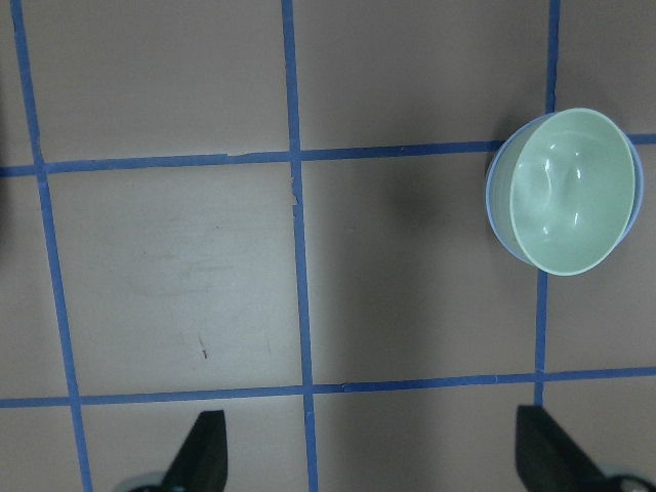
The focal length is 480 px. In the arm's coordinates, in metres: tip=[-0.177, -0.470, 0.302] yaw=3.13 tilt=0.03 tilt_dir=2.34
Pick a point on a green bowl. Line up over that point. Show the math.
Green bowl: at (571, 189)
Where the gripper would land: (338, 263)
Gap right in the image ≈ 0.217 m
Gap up in the image ≈ 0.070 m
Image right, in the arm's axes = (cos(yaw), sin(yaw)) = (cos(3.13), sin(3.13)) = (-1.000, 0.012)
Image up, in the arm's axes = (-sin(yaw), cos(yaw)) = (-0.012, -1.000)
Move = gap right × image right + gap up × image up = 0.217 × (-1.000, 0.012) + 0.070 × (-0.012, -1.000) = (-0.218, -0.067) m
Target = tip + move = (-0.177, -0.470) + (-0.218, -0.067) = (-0.395, -0.537) m
Length of the move = √((-0.218)² + (-0.067)²) = 0.228 m
Lined up before moving (within 0.02 m)? 0.228 ≥ 0.02, so no
